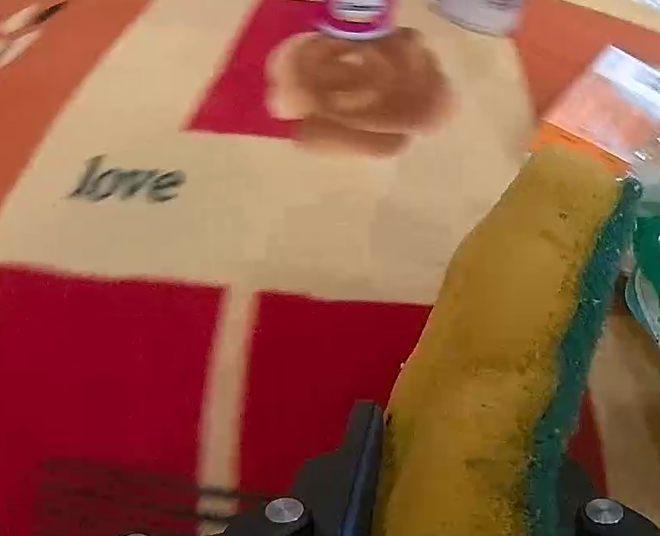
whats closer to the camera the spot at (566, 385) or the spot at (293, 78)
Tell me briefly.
The spot at (566, 385).
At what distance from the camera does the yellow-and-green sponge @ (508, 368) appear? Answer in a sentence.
Its depth is about 0.083 m.
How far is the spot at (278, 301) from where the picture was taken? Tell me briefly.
About 0.189 m from the camera.
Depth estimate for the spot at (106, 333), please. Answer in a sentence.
It's roughly 0.178 m from the lens.
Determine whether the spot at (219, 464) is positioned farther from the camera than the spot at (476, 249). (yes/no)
yes
